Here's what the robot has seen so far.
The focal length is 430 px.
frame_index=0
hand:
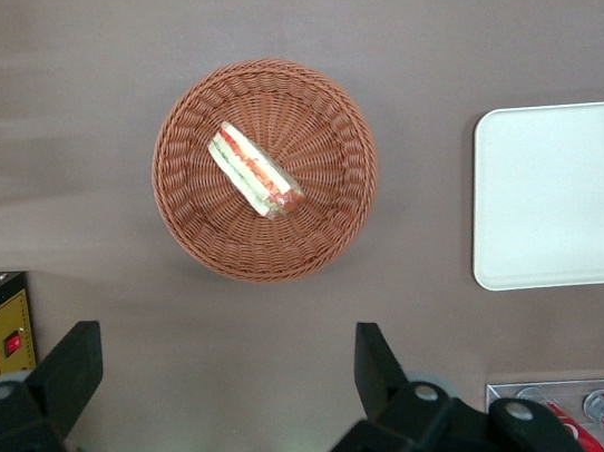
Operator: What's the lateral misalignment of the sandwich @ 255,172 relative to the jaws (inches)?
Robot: right by 0.2
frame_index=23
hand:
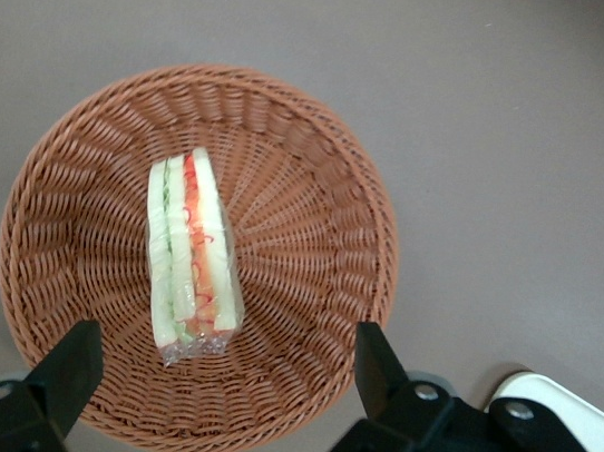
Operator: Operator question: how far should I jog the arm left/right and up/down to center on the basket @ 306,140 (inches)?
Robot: right by 1.8; up by 2.4
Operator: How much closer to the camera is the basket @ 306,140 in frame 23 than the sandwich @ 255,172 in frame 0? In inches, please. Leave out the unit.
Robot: 6.7
